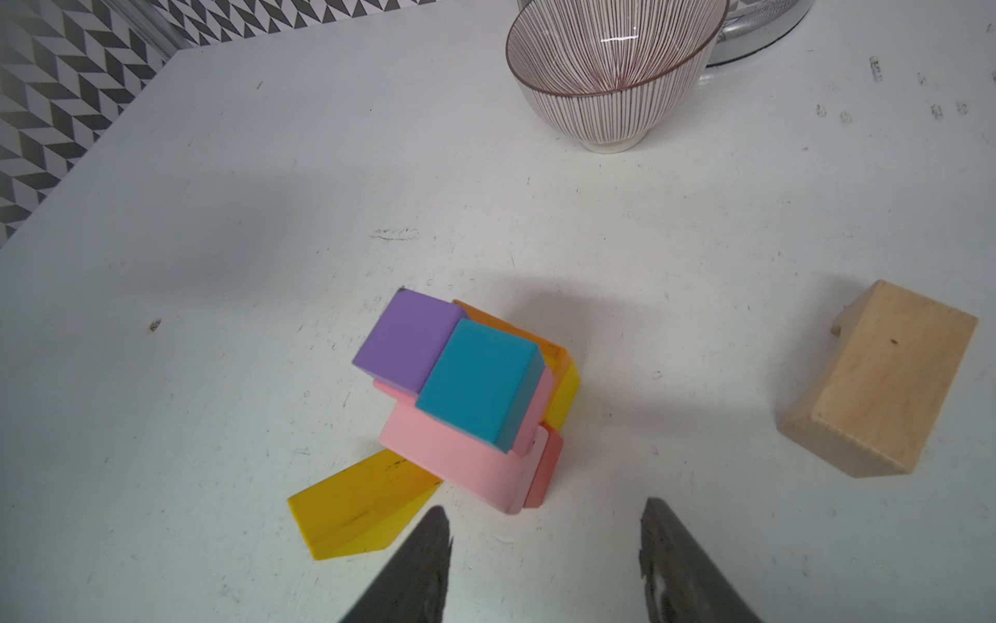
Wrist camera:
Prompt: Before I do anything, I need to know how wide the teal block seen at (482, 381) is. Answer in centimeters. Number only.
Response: 3.0

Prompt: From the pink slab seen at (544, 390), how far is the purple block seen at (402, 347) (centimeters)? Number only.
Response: 4.8

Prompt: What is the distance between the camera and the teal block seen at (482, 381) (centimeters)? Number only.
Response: 10.0

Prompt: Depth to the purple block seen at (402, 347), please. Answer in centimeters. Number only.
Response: 11.1

